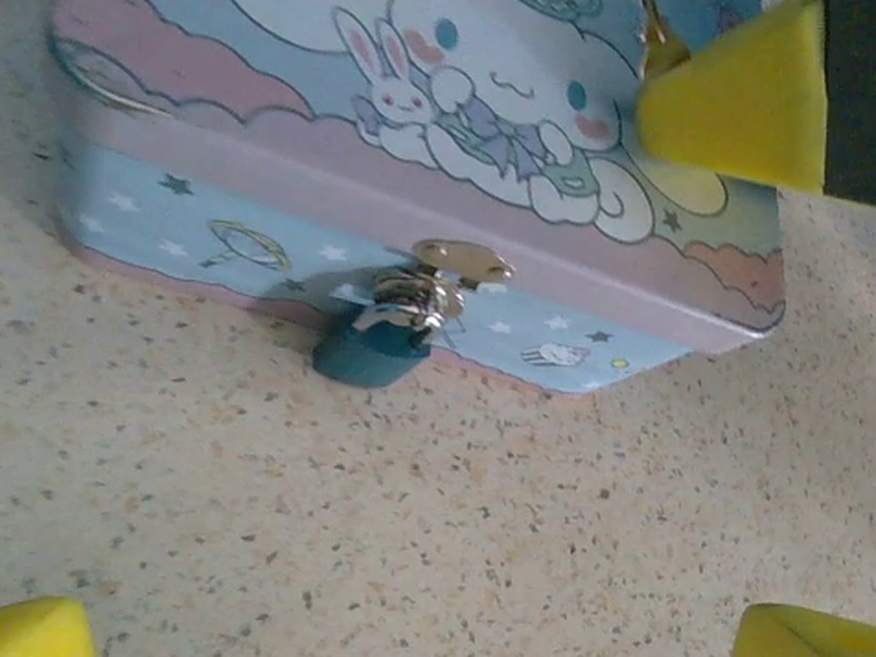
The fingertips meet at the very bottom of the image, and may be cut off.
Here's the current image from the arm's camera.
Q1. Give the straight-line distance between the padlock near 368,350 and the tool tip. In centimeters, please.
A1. 9.6

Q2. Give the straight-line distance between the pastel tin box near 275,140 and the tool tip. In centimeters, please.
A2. 8.7

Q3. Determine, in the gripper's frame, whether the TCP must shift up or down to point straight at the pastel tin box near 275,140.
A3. up

